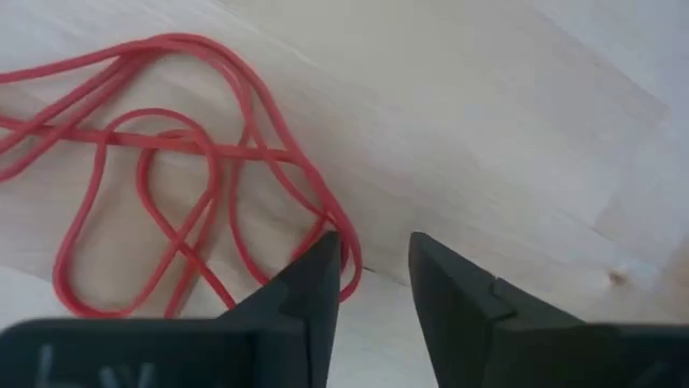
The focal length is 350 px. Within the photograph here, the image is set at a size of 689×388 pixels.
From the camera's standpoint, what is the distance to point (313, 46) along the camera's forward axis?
100 mm

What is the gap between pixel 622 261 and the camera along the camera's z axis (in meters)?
0.126

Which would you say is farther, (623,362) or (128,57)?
(128,57)

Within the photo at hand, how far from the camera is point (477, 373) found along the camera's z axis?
0.218ft

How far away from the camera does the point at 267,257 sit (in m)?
0.108

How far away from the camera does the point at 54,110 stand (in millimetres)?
93

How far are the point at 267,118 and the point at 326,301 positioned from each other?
56 mm

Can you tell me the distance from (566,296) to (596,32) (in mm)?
89

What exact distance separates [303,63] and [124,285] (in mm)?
85

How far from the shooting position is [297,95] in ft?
0.332

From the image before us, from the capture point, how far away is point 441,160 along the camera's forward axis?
110 millimetres

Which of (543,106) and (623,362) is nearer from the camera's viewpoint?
(623,362)

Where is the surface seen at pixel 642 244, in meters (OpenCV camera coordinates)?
(0.108, 0.018, 0.125)

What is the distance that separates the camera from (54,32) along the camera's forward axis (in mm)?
91

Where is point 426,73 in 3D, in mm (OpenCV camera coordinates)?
(25, -36, 105)

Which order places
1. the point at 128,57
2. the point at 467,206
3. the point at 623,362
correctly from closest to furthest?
the point at 623,362
the point at 128,57
the point at 467,206

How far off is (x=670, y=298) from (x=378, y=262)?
0.378 ft

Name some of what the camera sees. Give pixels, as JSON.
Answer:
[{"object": "tangled red band", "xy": [162, 162]}]
